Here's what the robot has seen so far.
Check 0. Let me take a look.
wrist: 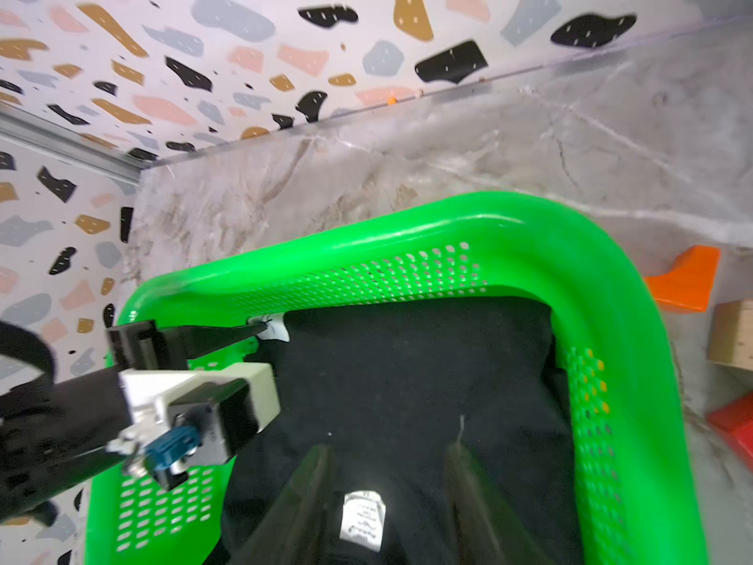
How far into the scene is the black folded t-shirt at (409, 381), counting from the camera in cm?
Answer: From the viewpoint of this photo, the black folded t-shirt at (409, 381) is 20.3 cm away.
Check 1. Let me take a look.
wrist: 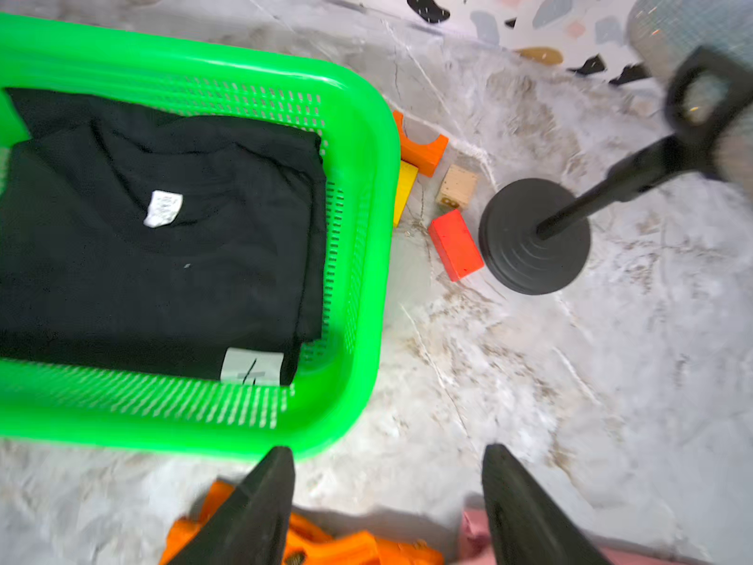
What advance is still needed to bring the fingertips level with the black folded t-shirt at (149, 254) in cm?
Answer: In the gripper's forward direction, the gap from the tips to the black folded t-shirt at (149, 254) measures 19.5 cm.
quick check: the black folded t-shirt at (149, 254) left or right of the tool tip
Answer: Relative to the end effector, the black folded t-shirt at (149, 254) falls on the left.
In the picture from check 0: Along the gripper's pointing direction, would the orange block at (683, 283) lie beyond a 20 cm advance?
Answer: No.
